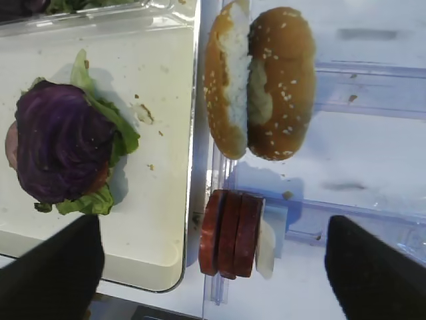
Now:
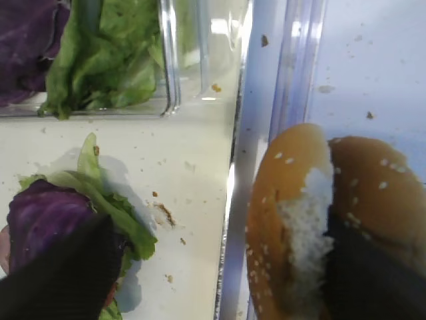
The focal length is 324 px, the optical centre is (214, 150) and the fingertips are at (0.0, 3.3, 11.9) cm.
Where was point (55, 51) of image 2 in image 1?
out of view
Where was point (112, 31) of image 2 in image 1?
out of view
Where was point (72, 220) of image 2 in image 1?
[71, 109]
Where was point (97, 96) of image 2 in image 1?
[90, 0]
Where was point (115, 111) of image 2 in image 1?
[106, 8]
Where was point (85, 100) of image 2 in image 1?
[82, 2]
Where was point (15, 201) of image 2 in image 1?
[22, 98]
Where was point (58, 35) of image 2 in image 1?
out of view
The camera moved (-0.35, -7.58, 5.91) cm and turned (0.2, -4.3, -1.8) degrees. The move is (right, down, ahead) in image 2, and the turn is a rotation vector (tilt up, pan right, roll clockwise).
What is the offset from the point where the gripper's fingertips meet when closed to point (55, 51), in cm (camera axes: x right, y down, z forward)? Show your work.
Match in image 1: out of view, so can't triangulate
Depth ~ 18.8 cm
Right of the camera ~ -9.1 cm
Down from the camera ~ -5.6 cm
Offset = (right, down, depth) - fingertips = (-9.1, -5.6, 18.8) - (0.0, 3.3, 11.9) = (-9.1, -8.9, 6.9) cm
Between the fingers? no
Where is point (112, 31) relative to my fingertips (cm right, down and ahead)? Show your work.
Match in image 1: out of view, so can't triangulate
Depth ~ 18.0 cm
Right of the camera = (x - centre x) * depth / focal length = (112 - 214) * 18.0 / 324 = -5.7 cm
Down from the camera = (y - centre y) * depth / focal length = (31 - 150) * 18.0 / 324 = -6.6 cm
Offset = (right, down, depth) - fingertips = (-5.7, -6.6, 18.0) - (0.0, 3.3, 11.9) = (-5.7, -9.9, 6.1) cm
Between the fingers? no
